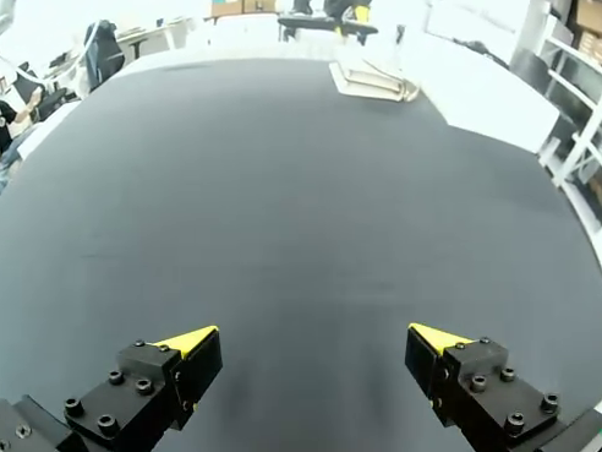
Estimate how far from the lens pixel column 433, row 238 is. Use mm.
258 mm.
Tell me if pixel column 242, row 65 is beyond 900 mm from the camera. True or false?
False.
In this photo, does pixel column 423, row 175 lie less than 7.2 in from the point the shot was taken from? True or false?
False.
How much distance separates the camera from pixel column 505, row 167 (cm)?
37.5 cm.
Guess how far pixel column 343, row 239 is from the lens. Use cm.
25.0 cm.
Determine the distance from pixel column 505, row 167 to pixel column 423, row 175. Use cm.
23.3 cm.
